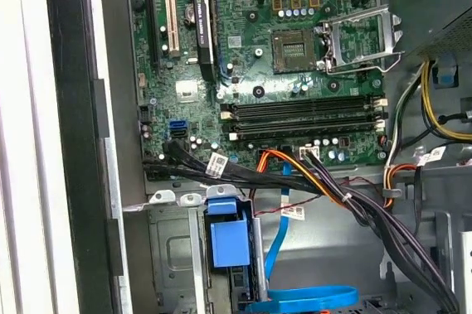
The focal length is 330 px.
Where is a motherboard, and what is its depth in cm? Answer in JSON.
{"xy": [238, 84], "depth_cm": 32.8}
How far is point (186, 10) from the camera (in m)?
0.319
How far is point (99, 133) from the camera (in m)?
0.178
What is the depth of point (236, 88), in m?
0.328
